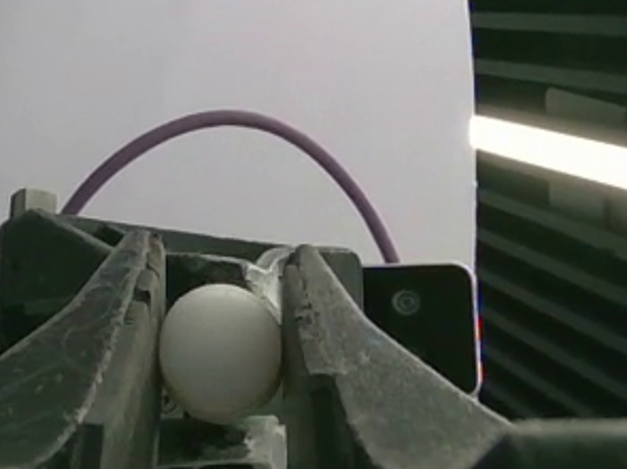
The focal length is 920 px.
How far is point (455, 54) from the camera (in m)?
0.861
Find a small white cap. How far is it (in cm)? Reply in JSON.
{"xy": [217, 336], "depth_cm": 13.6}
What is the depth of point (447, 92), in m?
0.865
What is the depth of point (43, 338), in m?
0.095
